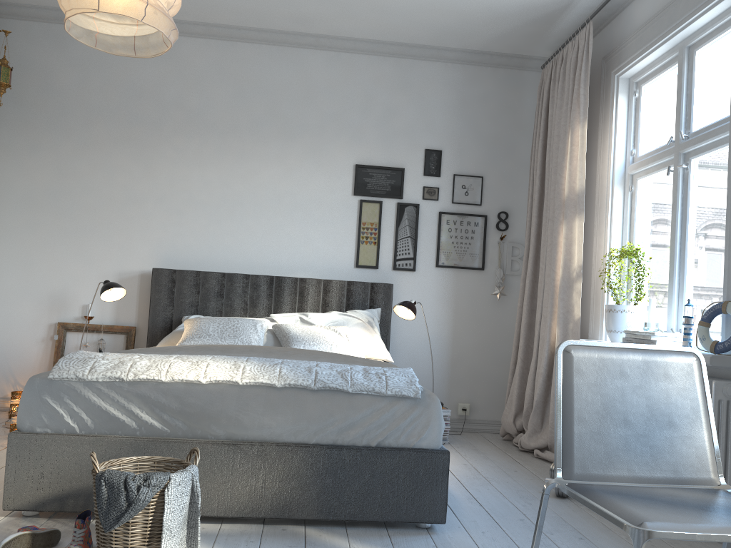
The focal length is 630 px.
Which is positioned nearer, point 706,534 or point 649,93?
point 706,534

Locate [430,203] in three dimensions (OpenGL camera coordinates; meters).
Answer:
(0.48, 0.61, -4.73)

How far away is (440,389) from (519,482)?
143cm

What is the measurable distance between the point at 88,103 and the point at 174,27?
10.2 feet

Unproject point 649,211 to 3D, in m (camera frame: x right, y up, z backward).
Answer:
(1.62, 0.42, -3.61)

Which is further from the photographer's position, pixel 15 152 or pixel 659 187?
pixel 15 152

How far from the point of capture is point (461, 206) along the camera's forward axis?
475 cm

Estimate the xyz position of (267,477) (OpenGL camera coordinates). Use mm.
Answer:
(-370, -723, -2389)

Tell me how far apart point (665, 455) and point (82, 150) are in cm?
423

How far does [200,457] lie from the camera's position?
93.1 inches

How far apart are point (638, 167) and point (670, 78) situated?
1.63 feet

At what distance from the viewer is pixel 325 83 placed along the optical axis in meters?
4.68

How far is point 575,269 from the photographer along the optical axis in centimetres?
376

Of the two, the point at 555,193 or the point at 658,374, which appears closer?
the point at 658,374

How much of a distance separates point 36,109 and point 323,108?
203 cm

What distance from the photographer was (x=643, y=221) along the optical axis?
366cm

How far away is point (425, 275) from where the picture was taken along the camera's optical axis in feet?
15.4

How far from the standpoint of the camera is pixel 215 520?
7.99 feet

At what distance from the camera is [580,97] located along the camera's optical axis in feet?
12.3

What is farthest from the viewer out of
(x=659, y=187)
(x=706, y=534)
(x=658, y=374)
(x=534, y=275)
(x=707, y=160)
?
(x=534, y=275)

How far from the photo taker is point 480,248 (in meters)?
4.74

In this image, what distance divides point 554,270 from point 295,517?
7.48 ft

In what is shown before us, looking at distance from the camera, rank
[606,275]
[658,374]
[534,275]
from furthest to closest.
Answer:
1. [534,275]
2. [606,275]
3. [658,374]
